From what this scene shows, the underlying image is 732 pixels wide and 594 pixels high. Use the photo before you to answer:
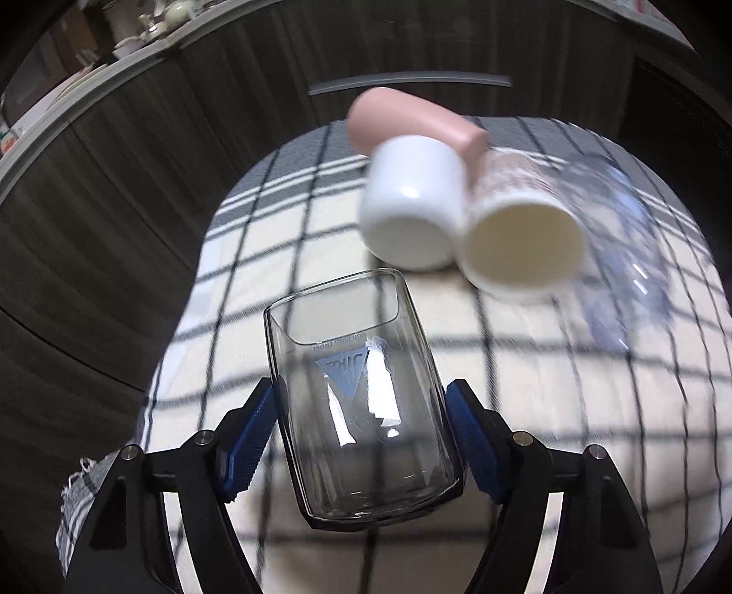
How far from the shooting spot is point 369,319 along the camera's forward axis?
11.3cm

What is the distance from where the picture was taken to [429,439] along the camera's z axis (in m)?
0.09

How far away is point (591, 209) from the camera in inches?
6.87

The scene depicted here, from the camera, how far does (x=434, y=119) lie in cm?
16.9

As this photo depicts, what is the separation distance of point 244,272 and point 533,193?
0.20 m

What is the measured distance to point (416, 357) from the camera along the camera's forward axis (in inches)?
4.12

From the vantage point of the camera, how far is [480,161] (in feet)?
0.55

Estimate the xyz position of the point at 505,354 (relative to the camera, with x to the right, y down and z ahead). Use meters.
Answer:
(0.080, 0.025, 0.143)

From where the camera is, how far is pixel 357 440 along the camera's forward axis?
0.296 ft

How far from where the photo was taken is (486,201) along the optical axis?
12.2 cm

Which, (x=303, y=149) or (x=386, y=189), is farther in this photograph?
(x=303, y=149)

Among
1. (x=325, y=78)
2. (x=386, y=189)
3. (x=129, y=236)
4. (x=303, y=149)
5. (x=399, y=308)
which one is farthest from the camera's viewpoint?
(x=325, y=78)

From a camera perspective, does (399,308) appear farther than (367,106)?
No

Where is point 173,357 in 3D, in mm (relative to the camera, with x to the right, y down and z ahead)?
(-148, 36, 180)

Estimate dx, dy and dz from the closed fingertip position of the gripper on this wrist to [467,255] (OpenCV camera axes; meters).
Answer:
(0.056, -0.064, 0.012)

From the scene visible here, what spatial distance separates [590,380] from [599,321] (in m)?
0.04

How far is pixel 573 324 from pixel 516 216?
84 mm

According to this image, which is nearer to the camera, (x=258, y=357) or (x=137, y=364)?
(x=258, y=357)

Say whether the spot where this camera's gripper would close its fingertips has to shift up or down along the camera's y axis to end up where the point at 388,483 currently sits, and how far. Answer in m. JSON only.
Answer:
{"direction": "down", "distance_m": 0.023}

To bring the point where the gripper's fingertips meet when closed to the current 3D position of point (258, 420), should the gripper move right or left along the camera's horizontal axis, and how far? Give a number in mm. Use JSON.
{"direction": "left", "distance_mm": 36}

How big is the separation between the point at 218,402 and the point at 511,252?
0.19m

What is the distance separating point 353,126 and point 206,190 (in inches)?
32.14

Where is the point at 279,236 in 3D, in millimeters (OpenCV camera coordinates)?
(-69, -61, 219)

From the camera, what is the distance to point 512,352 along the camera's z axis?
0.467ft

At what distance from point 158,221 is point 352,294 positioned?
0.78 meters

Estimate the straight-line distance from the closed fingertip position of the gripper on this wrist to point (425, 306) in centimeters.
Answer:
6.3

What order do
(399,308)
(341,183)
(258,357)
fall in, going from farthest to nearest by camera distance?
1. (341,183)
2. (258,357)
3. (399,308)
